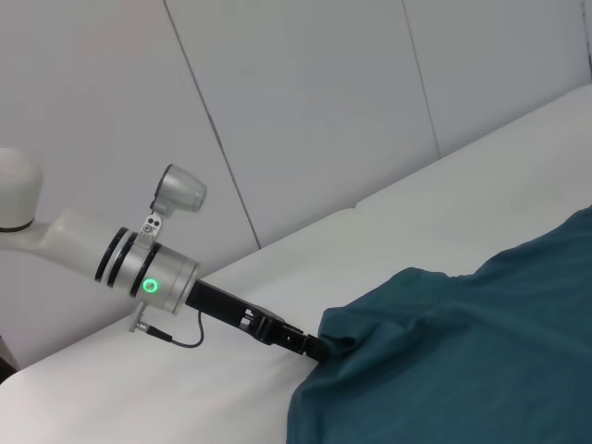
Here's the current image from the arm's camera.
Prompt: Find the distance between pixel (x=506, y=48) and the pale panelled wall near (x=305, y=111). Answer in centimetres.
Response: 43.4cm

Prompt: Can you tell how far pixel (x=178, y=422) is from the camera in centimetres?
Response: 57.5cm

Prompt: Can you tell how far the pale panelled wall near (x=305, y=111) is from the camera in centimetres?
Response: 94.0cm

